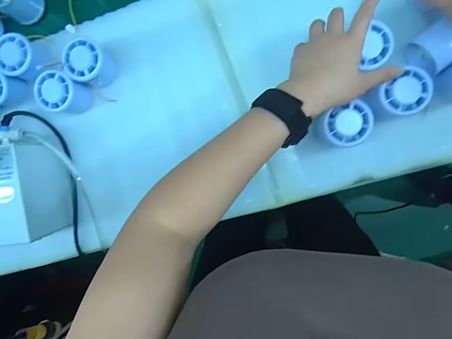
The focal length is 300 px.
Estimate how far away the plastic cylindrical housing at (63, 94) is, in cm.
42.9
